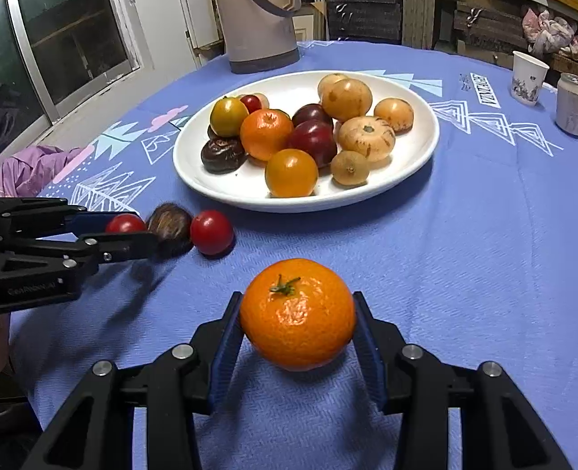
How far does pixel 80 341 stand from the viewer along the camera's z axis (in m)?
0.156

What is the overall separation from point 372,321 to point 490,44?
4.743ft

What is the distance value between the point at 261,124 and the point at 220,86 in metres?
0.335

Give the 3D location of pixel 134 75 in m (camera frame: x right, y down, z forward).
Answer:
(-0.810, -0.823, 1.095)

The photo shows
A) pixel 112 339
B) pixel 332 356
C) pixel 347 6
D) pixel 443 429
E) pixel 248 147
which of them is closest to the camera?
pixel 443 429

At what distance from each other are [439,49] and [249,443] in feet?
4.976

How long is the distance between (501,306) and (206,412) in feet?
0.552

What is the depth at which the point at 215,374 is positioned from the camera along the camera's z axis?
7.0cm

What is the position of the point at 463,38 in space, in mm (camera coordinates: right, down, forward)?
(810, -915, 850)

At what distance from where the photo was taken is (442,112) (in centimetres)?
28.8

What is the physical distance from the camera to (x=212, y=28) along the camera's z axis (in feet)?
4.310

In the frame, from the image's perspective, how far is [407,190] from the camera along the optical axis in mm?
207

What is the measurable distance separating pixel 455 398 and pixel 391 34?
4.975 ft

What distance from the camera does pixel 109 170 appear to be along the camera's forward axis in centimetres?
32.7

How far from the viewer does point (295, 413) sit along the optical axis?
0.387 ft

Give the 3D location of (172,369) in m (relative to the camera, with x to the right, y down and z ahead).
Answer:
(-0.033, 0.038, 0.067)

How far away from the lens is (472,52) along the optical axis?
86.4cm

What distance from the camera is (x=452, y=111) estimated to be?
0.941ft

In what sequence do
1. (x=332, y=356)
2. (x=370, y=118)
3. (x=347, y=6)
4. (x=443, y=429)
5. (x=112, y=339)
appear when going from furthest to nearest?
(x=347, y=6) > (x=370, y=118) > (x=112, y=339) > (x=332, y=356) > (x=443, y=429)

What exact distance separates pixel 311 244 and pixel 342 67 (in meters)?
0.405

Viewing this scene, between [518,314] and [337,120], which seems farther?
[337,120]

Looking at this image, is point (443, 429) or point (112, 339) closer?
point (443, 429)

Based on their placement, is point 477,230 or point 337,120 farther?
point 337,120
